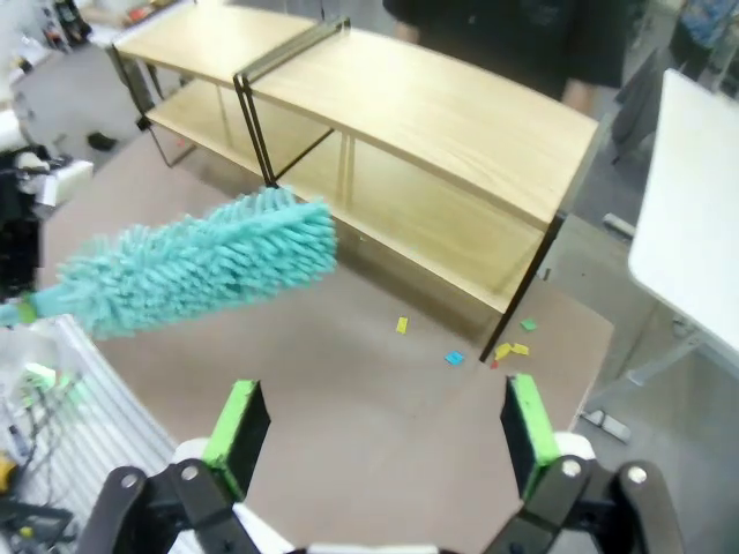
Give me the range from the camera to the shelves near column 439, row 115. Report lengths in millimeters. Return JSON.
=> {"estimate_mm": 427}
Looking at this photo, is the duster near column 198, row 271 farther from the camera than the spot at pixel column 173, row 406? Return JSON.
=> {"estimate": false}
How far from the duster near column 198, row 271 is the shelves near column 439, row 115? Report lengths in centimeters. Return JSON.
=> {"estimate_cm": 29.8}
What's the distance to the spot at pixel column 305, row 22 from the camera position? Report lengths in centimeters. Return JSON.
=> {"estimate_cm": 56.0}
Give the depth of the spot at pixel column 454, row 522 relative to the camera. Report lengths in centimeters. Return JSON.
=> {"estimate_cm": 51.7}
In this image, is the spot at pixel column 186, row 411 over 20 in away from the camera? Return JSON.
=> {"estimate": true}
